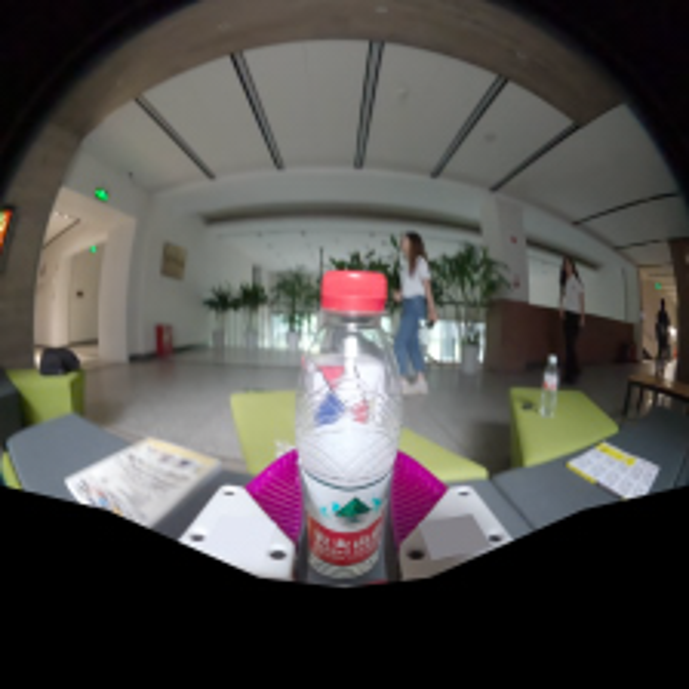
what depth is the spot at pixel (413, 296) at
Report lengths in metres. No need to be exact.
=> It's about 2.92 m away.
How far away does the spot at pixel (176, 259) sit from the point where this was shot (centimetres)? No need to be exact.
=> Depth: 441 cm.
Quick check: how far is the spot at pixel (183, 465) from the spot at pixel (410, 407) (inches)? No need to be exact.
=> Roughly 81 in.
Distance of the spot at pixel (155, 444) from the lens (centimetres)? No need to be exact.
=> It's about 51 cm away.
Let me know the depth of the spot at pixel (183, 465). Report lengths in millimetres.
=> Close to 448 mm.
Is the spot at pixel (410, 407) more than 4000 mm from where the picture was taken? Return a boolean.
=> False
